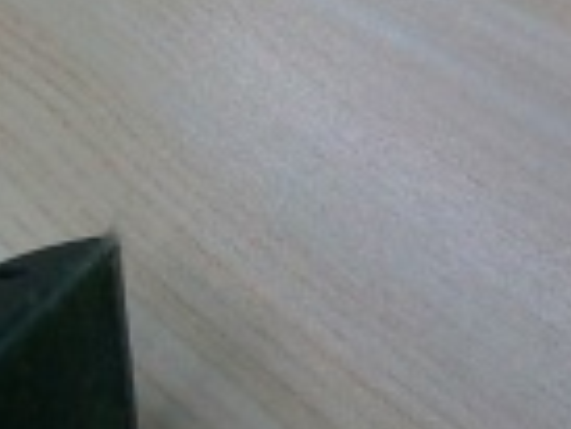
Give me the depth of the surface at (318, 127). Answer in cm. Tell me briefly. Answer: Estimated at 11.7 centimeters.
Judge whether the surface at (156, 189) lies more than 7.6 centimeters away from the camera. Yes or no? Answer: Yes.
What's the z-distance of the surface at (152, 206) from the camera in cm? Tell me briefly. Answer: Around 11.6 centimeters.
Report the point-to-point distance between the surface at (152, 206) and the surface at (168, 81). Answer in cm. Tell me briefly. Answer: Around 1.8 centimeters, point to point.
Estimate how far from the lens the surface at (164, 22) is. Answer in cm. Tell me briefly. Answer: Roughly 12.9 centimeters.
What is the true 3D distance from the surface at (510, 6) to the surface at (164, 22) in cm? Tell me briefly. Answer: 4.7 centimeters or so.
